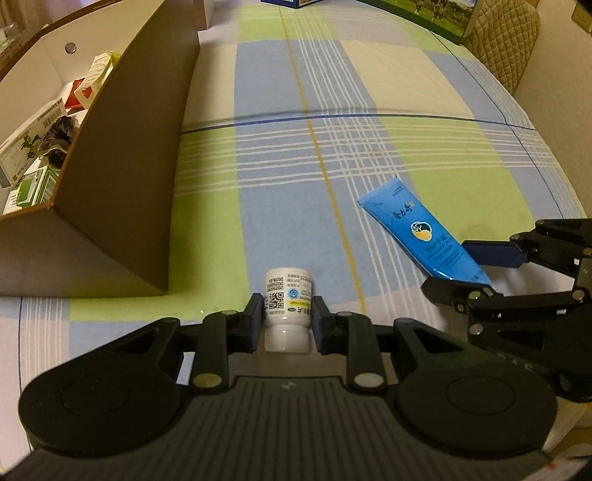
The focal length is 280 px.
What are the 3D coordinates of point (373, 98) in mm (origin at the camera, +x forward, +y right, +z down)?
(256, 88, -143)

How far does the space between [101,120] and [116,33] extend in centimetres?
30.0

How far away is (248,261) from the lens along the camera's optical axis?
6.97 inches

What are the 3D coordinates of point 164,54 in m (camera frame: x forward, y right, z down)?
(0.161, -0.095, -0.136)

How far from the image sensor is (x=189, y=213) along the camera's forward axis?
19.1cm

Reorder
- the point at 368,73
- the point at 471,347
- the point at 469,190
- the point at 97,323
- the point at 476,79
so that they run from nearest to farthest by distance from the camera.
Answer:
the point at 471,347 < the point at 97,323 < the point at 469,190 < the point at 368,73 < the point at 476,79

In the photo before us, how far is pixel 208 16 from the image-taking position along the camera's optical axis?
320 millimetres

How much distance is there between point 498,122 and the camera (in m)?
0.26

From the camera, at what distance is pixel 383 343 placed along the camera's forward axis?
0.09m

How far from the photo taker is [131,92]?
115 millimetres

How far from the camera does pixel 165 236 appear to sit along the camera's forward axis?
175mm

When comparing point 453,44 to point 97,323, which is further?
point 453,44

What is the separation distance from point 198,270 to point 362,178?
0.14 m

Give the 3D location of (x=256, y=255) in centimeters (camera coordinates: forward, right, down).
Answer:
(17.9, -2.2, 1.4)

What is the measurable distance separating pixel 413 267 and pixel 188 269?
0.15 metres

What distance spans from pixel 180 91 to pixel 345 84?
0.17 metres

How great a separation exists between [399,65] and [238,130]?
0.786 ft

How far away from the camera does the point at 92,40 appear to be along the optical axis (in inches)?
8.99

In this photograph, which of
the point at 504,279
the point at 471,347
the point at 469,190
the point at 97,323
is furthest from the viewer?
the point at 469,190

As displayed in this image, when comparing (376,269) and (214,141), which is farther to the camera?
(214,141)

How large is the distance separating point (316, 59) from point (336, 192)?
7.84 inches

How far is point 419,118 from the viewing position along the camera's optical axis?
0.819 ft
